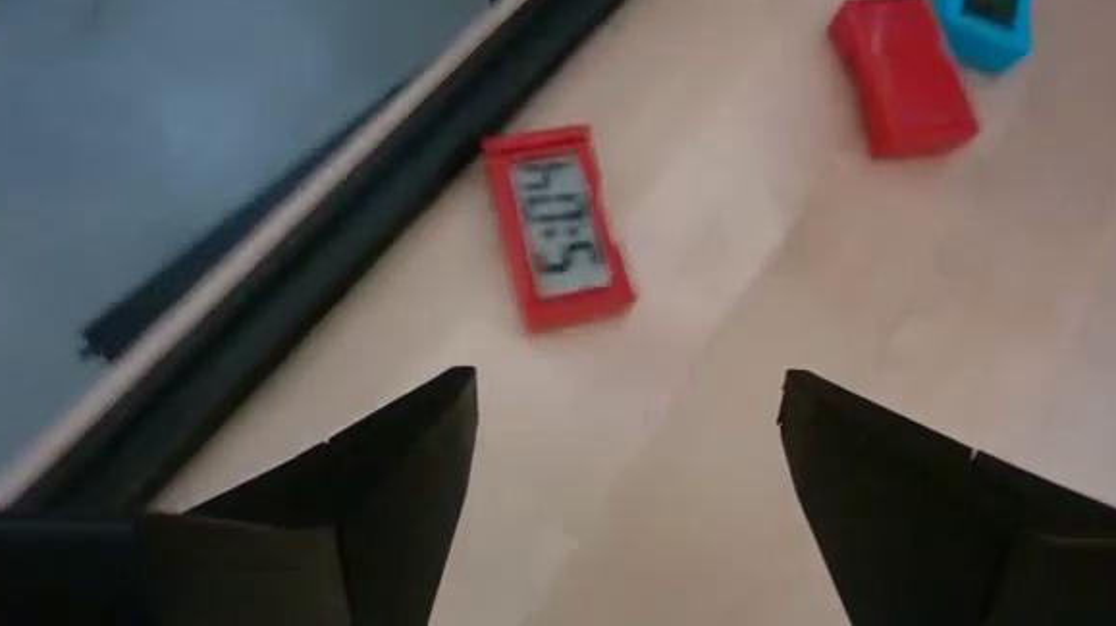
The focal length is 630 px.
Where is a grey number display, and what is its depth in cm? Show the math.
Position in the image: (558, 228)
Edge pixels: (544, 158), (576, 289)
Size in pixels = sqrt((576 - 544)**2 + (289 - 158)**2) = 135 px
Physical size ~ 4.4 cm
Depth = focal length * physical size / size in pixels = 630 * 4.4 / 135 = 20.5 cm
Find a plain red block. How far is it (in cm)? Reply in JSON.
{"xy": [904, 76], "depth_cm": 22.2}
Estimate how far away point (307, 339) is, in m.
0.18
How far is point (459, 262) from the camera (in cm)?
19.6
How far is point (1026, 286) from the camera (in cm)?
21.5
